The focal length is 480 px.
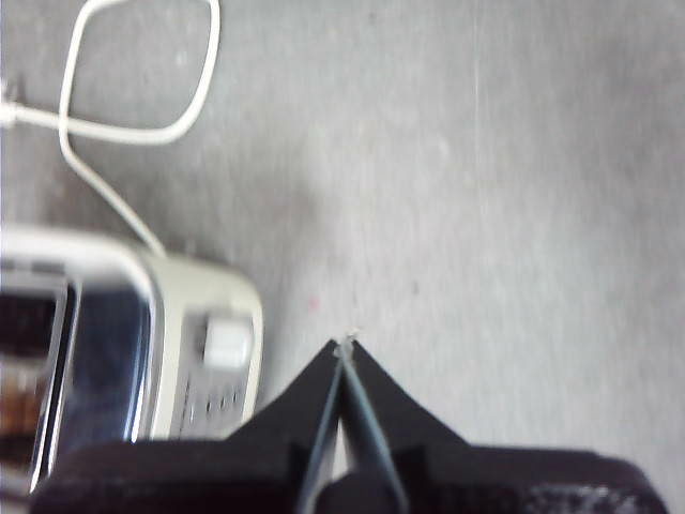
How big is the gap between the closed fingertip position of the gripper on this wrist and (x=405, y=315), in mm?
277

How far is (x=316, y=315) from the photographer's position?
418mm

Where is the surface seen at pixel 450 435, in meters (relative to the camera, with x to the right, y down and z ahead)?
(0.017, 0.031, 0.083)

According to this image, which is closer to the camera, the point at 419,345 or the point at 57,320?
the point at 57,320

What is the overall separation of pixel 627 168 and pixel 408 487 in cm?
40.2

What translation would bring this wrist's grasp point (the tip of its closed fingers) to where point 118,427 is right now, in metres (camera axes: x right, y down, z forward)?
(-0.118, 0.061, 0.111)

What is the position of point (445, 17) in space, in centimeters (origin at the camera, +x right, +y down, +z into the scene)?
(8.5, -21.3, 43.4)

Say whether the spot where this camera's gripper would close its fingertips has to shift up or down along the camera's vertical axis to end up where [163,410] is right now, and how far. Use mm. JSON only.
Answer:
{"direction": "down", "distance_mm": 57}

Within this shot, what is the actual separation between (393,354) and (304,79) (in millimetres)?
263

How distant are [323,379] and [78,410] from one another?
0.667 ft

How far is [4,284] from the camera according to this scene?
26.3cm

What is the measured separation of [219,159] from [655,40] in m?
0.389

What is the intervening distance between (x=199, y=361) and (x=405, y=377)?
7.02 inches

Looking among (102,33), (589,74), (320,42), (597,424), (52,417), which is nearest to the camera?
(52,417)

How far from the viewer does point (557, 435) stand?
14.77 inches

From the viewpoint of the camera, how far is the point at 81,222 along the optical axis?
1.528ft

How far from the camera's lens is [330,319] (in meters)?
0.415

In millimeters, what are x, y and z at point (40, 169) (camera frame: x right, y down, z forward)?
(-309, -85, 481)

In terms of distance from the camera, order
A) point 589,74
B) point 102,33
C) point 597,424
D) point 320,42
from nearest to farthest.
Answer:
point 597,424, point 589,74, point 320,42, point 102,33

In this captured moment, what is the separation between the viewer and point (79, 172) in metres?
0.473

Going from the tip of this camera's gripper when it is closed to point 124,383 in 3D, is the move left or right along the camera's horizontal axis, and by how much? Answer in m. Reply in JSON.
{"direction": "left", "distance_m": 0.115}

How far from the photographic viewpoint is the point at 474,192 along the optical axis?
16.11 inches

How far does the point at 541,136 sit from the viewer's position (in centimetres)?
40.6

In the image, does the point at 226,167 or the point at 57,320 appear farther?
the point at 226,167

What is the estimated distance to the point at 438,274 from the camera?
0.406m

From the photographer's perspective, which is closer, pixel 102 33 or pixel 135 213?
pixel 135 213

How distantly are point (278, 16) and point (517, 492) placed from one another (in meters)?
0.489
